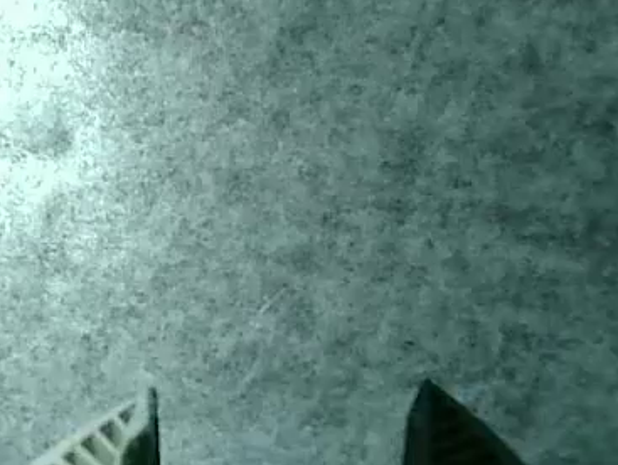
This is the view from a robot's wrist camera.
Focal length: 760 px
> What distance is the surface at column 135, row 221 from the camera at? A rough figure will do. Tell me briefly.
About 5 in from the camera.
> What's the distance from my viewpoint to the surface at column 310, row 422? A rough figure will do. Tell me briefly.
Depth: 5 in.
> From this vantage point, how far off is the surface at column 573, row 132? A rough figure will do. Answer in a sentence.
I'd estimate 5 in.
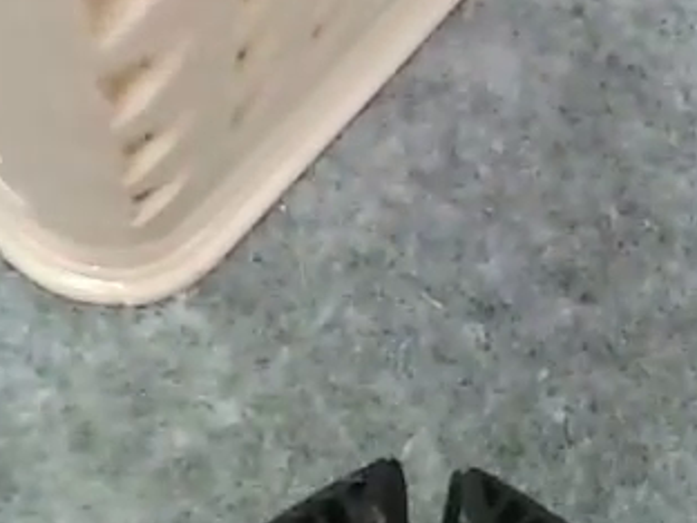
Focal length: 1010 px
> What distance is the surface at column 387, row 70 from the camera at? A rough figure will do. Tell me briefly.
About 7 in from the camera.
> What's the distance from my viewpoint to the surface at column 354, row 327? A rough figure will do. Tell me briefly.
Depth: 6 in.
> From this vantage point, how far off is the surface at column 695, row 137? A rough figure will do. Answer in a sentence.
I'd estimate 7 in.
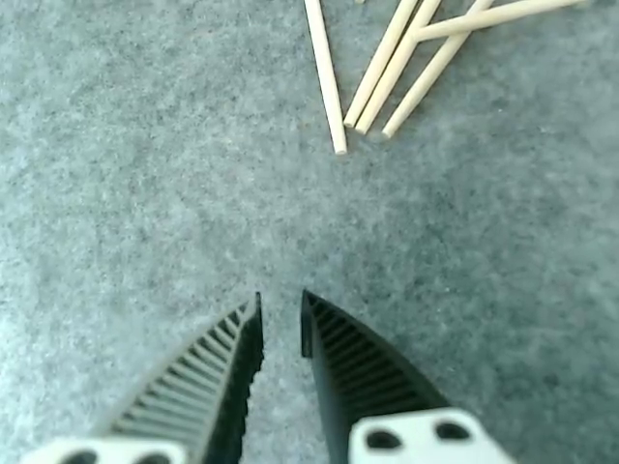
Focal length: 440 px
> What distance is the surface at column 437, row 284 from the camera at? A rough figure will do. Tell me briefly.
About 5 in from the camera.
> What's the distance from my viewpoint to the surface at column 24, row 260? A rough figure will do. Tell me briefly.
Depth: 6 in.
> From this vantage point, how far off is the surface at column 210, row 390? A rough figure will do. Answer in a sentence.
I'd estimate 3 in.
